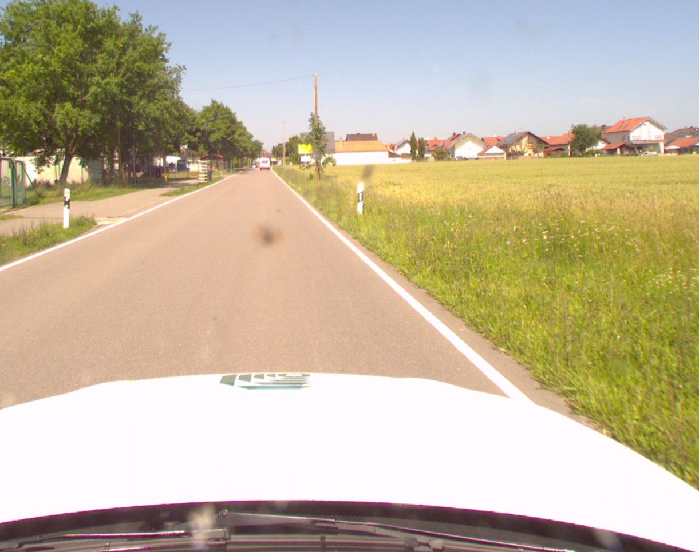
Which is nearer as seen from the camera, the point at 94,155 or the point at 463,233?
the point at 463,233

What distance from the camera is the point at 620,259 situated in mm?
7336

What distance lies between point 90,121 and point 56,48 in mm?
5592

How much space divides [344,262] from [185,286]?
105 inches

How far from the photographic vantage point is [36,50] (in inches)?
1122

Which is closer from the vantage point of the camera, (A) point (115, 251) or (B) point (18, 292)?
(B) point (18, 292)

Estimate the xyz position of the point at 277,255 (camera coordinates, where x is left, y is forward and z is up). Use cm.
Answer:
(126, 943, 34)

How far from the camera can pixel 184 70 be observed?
53.7 m

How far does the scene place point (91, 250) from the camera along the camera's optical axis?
32.0 feet

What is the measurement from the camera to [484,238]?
8.47 metres

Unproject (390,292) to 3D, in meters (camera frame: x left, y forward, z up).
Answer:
(-0.43, 6.97, -0.16)

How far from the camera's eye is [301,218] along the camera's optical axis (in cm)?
1573

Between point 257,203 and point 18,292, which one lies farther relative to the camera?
point 257,203

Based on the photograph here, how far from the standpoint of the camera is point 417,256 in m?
8.19

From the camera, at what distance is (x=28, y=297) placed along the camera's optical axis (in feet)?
20.3

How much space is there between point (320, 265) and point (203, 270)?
5.79 ft

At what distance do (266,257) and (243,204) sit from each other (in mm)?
12460

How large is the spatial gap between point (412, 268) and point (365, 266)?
89cm

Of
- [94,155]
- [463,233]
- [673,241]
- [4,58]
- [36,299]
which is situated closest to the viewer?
[36,299]

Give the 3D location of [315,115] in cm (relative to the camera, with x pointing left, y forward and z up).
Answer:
(240, 3649, 1063)

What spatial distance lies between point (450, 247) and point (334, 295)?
2178mm

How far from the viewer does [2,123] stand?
106ft

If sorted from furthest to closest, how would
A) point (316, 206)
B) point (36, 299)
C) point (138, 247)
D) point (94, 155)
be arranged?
point (94, 155) > point (316, 206) > point (138, 247) > point (36, 299)
